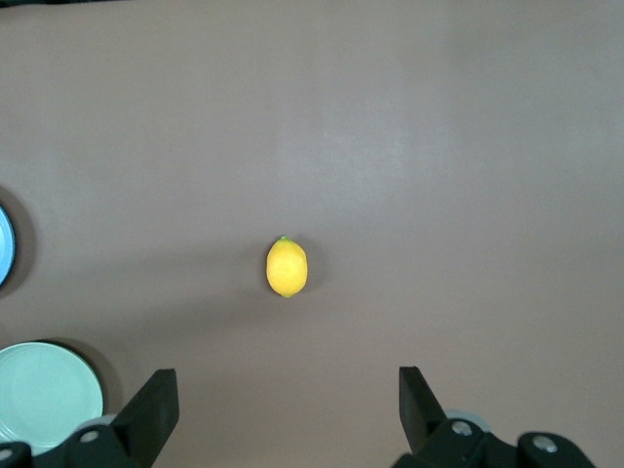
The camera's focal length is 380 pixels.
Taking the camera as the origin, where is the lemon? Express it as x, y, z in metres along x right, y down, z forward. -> (-0.040, 0.040, 0.550)
